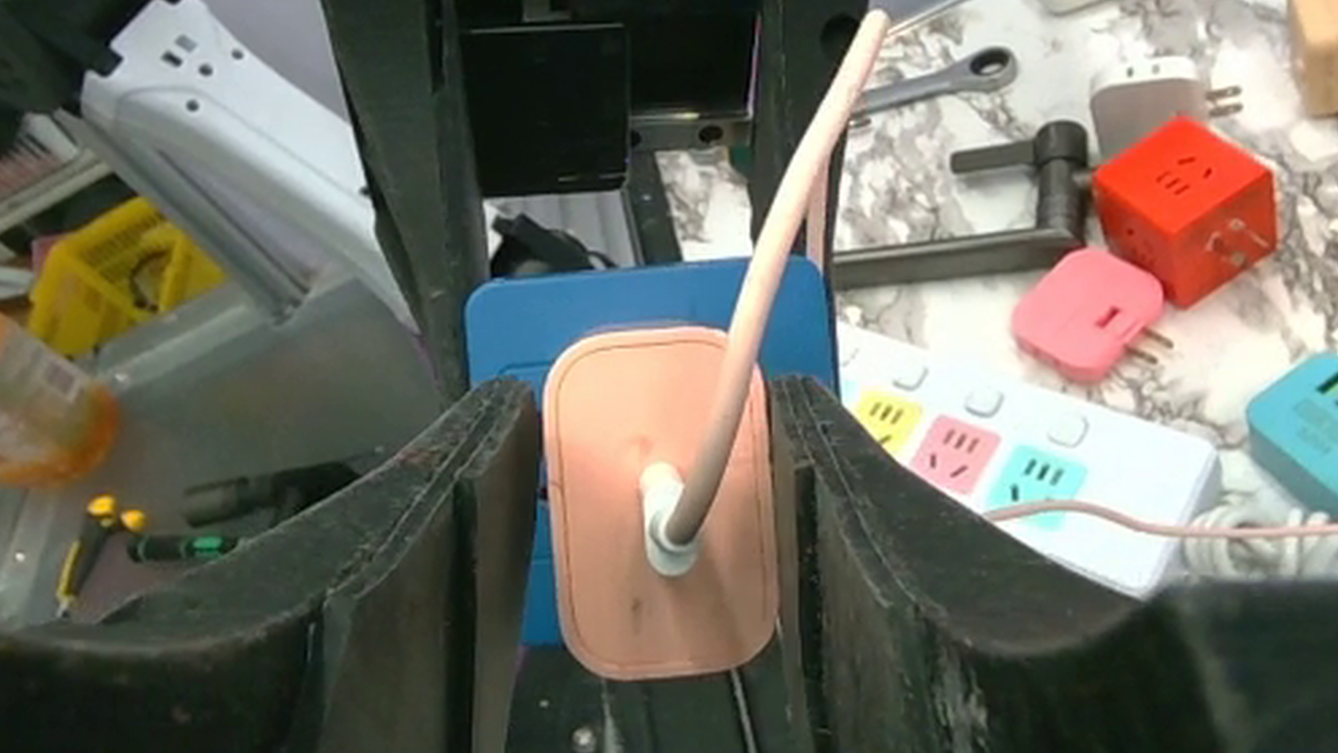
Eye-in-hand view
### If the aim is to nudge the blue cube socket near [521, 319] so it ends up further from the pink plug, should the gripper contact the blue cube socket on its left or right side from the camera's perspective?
right

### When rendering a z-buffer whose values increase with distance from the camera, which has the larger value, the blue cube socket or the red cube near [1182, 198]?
the red cube

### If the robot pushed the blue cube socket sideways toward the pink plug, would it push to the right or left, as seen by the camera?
right

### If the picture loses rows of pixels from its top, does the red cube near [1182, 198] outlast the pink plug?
no

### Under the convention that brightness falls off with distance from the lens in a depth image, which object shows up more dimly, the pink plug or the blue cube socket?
the pink plug

